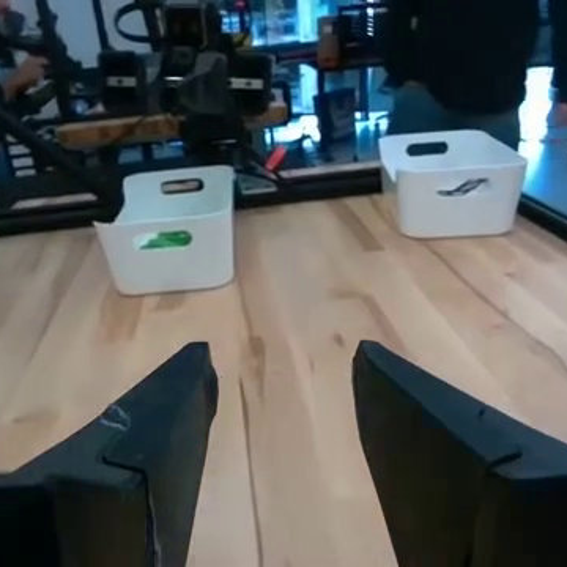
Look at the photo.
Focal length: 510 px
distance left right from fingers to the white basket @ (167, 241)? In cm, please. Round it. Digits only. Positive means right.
-8
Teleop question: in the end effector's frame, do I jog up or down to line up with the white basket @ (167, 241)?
down
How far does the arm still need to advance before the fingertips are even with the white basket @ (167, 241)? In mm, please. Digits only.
384
